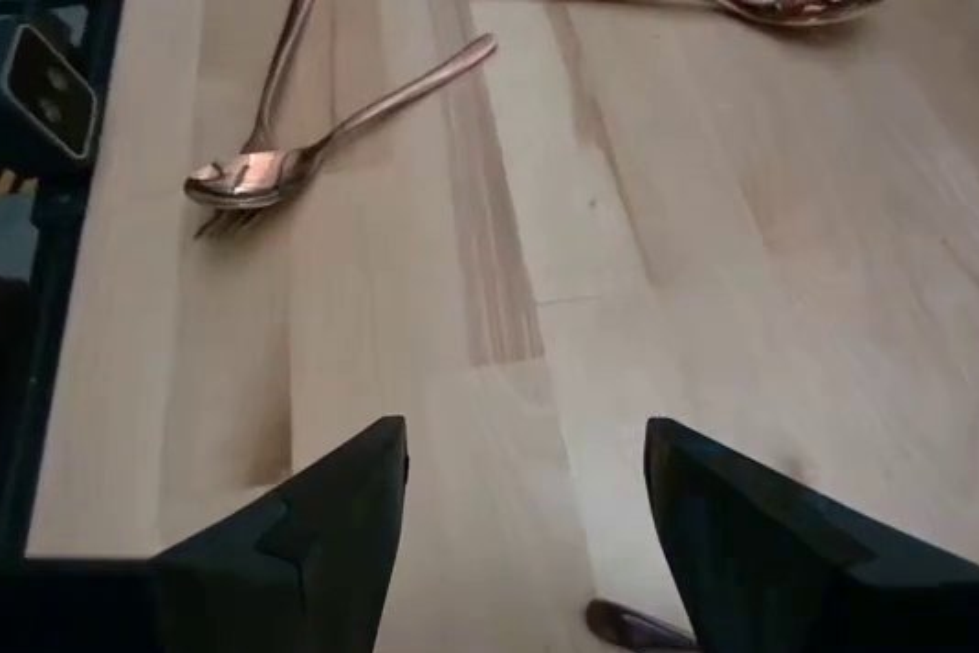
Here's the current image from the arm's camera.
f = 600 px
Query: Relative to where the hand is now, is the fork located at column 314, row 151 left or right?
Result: Left
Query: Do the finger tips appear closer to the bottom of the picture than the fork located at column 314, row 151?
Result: Yes
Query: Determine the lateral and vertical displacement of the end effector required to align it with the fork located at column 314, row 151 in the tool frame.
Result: 7.9 cm left and 3.9 cm up
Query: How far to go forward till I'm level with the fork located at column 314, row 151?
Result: 17.5 cm
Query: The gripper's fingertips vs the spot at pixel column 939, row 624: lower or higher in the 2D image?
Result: Higher
